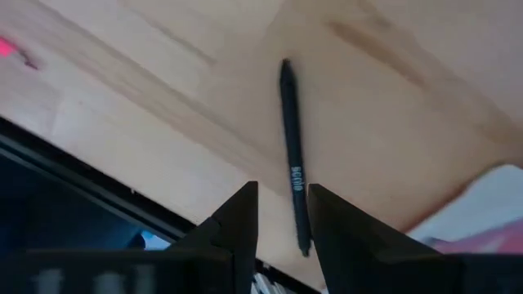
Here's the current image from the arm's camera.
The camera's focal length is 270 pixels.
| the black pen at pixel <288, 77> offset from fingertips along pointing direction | 0.055 m. |
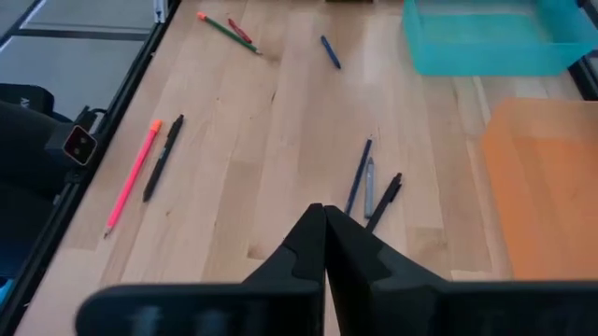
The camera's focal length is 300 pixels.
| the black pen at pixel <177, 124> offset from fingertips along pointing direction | 0.353 m. |
